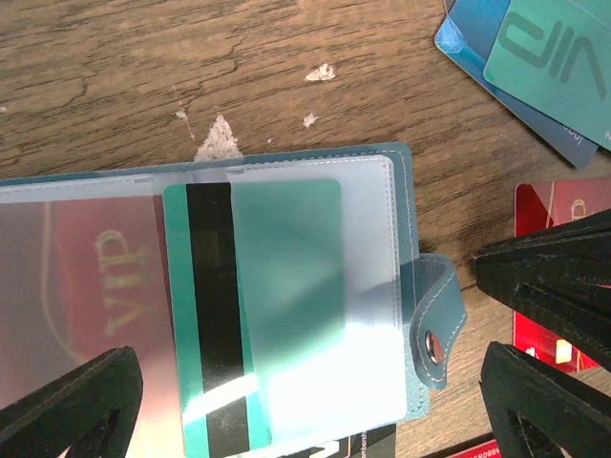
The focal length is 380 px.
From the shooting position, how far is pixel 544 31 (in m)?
0.142

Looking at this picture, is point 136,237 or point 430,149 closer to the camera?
point 136,237

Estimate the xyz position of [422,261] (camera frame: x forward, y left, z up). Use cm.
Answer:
(13.5, -4.1, -1.1)

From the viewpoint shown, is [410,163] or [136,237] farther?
[410,163]

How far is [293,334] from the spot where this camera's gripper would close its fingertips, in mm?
25

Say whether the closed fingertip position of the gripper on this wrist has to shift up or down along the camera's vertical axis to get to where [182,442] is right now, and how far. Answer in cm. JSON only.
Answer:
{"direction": "down", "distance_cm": 3.0}

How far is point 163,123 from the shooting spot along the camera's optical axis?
4.53 inches

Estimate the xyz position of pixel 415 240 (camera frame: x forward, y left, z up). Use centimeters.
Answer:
(13.2, -3.7, -0.3)

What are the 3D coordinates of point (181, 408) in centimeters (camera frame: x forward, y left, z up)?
(11.3, 3.9, -5.4)

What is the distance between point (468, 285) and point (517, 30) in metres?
0.099

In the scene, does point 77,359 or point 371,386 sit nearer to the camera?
point 77,359

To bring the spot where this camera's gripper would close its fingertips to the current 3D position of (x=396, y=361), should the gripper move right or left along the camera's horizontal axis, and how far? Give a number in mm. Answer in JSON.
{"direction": "right", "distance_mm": 30}

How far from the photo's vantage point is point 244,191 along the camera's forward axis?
11.1 centimetres

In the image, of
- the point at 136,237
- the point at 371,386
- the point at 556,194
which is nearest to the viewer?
the point at 136,237

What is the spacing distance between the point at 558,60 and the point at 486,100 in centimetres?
3.4

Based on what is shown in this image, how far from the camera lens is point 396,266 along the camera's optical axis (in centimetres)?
12.7

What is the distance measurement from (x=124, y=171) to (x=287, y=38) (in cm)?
6.7

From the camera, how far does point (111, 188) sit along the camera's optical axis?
0.336 feet

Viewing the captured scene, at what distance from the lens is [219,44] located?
11.7 centimetres

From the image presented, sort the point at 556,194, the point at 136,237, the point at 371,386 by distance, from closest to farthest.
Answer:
1. the point at 136,237
2. the point at 371,386
3. the point at 556,194

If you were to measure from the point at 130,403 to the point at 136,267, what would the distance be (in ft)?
0.117

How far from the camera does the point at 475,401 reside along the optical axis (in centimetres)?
15.5

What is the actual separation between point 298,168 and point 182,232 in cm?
3.9

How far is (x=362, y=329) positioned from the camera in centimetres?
12.6

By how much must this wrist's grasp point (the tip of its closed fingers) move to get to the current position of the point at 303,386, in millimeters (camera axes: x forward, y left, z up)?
(27, 3, -16)

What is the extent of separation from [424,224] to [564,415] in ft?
0.274

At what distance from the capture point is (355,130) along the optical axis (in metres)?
0.131
